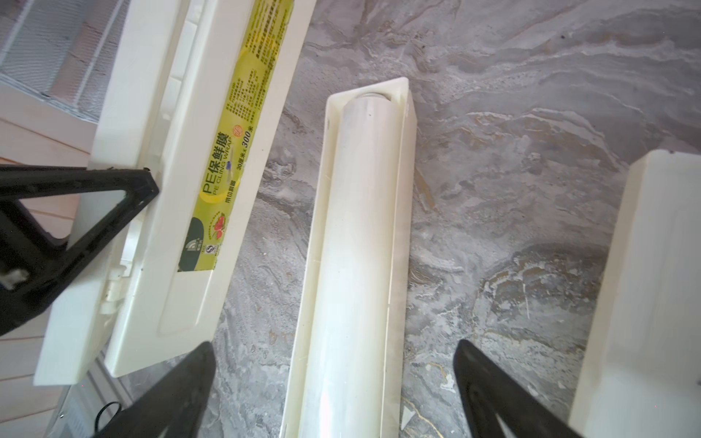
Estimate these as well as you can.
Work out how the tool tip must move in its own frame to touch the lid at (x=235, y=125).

6.8 centimetres left, 6.5 centimetres up, 10.7 centimetres forward.

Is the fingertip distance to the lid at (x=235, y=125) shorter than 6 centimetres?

No.

